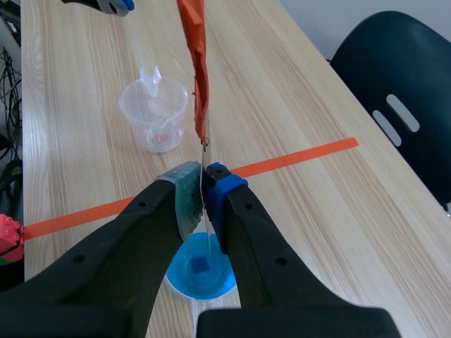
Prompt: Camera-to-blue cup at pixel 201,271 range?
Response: 345 millimetres.

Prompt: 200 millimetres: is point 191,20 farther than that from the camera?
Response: Nope.

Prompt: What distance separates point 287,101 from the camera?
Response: 528 millimetres.

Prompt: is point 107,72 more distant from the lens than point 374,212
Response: Yep.

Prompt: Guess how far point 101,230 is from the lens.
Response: 75 millimetres.

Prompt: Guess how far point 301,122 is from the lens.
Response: 503 millimetres.

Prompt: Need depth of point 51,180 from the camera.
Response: 403 millimetres.

